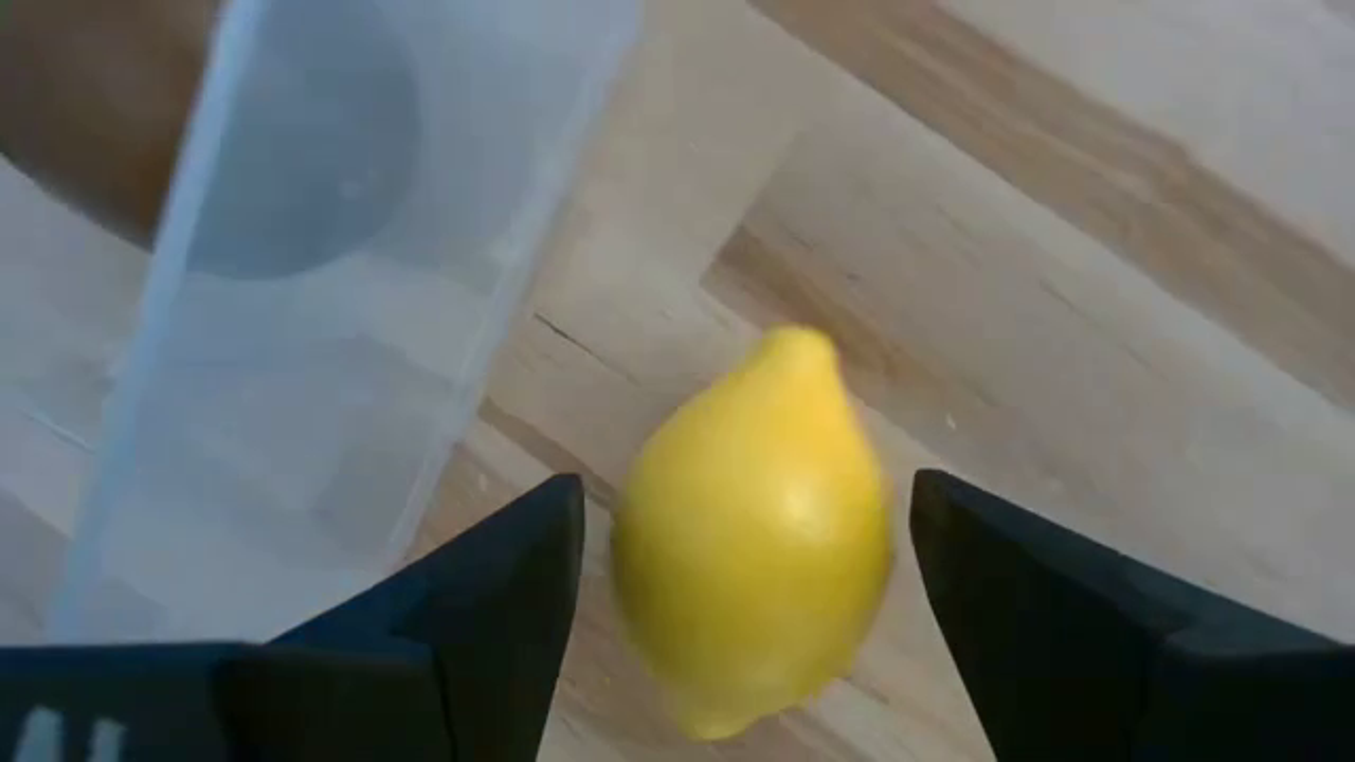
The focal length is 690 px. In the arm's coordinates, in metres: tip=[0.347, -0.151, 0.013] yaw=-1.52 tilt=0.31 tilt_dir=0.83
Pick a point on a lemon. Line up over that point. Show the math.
Lemon: pixel (754, 528)
Going straight down, the gripper lands at: (756, 498)
Error right in the picture ≈ 0.001 m
Error up in the picture ≈ 0.001 m
Picture right, in the arm's axes = (cos(yaw), sin(yaw)) = (cos(-1.52), sin(-1.52)) = (0.051, -0.999)
Picture up, in the arm's axes = (-sin(yaw), cos(yaw)) = (0.999, 0.051)
Move = error right * picture right + error up * picture up = 0.001 * (0.051, -0.999) + 0.001 * (0.999, 0.051) = (0.001, -0.001) m
Target = tip + move = (0.347, -0.151) + (0.001, -0.001) = (0.348, -0.152) m
Distance to move = sqrt(0.001^2 + (-0.001)^2) = 0.001 m
Lined up before the move (within 0.02 m)? 0.001 < 0.02, so yes
